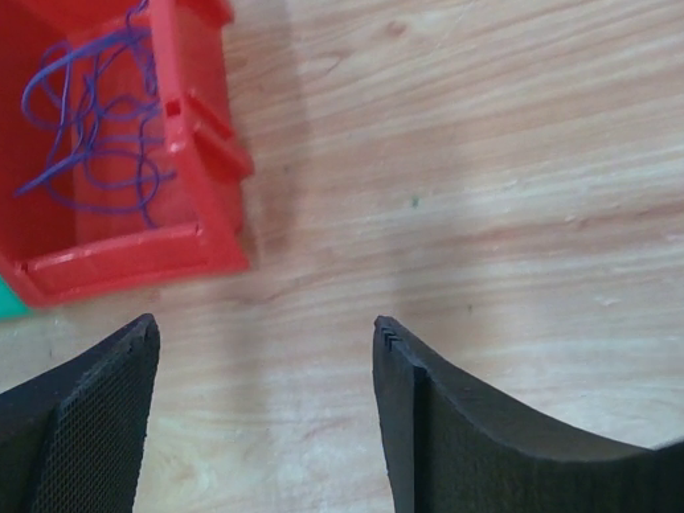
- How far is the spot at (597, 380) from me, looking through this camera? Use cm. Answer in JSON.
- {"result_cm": 23.8}
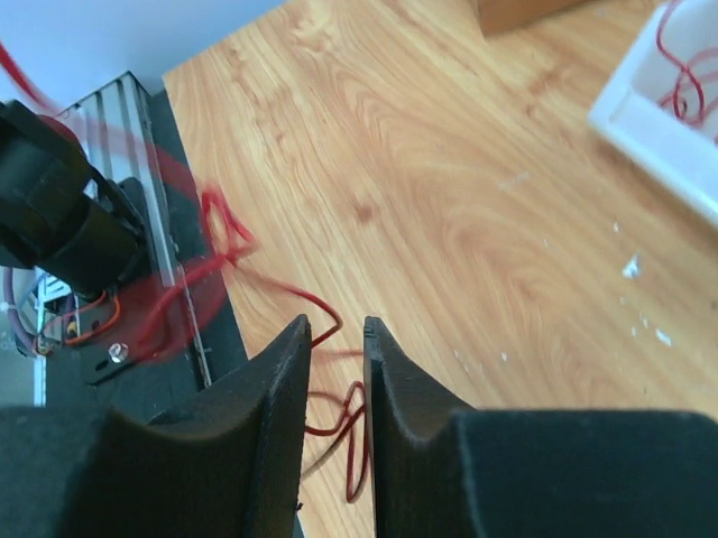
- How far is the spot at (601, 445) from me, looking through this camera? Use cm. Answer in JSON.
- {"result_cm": 3.2}
